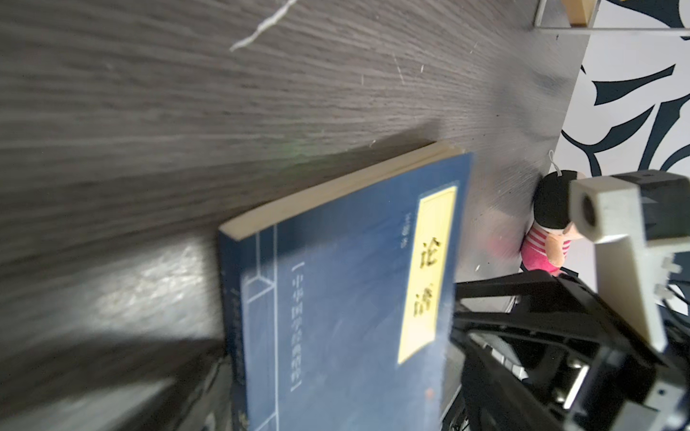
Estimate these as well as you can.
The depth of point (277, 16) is 7.3 centimetres.
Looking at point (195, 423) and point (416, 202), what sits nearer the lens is point (195, 423).
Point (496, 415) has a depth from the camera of 8.2 centimetres.
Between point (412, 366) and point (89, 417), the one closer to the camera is point (89, 417).
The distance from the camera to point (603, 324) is 18.2 centimetres.
